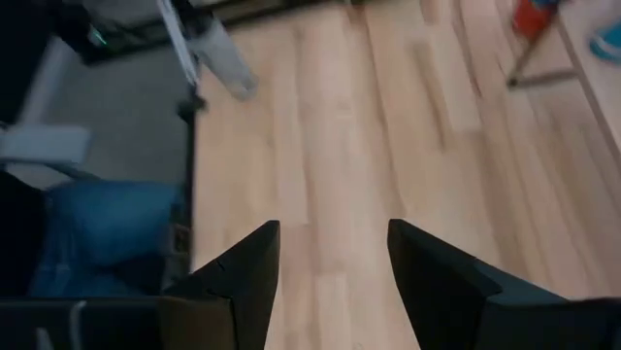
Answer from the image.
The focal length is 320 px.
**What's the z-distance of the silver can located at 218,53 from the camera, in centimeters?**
I'd say 46.0 cm.

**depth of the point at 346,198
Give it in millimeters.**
That's 474 mm.

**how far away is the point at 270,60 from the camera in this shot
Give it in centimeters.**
Roughly 58.7 cm.

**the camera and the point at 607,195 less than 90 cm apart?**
Yes

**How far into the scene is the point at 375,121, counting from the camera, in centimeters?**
Roughly 50.1 cm.

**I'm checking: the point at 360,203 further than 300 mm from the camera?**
Yes

